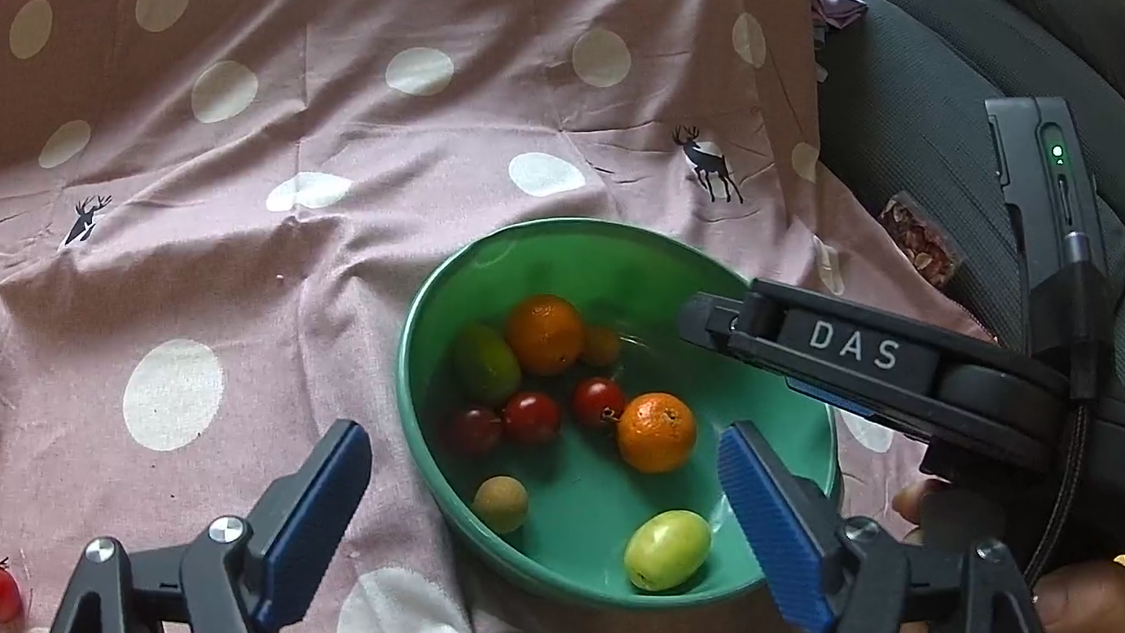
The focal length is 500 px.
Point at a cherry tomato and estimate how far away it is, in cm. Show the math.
Pixel: (532, 417)
Endpoints: (503, 417), (560, 417)
Size in pixels = 560 - 503 = 57 px
True size ≈ 2.8 cm
Distance from the camera = focal length × true size / size in pixels = 500 × 2.8 / 57 = 24.6 cm
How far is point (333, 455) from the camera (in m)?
0.09
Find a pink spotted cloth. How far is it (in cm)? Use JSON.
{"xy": [188, 171], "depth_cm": 30.4}
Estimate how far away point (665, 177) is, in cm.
49.1
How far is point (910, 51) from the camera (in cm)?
56.7
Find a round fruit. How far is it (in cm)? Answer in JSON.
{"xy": [668, 550], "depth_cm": 19.8}
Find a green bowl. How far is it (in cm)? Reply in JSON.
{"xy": [627, 278], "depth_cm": 30.0}
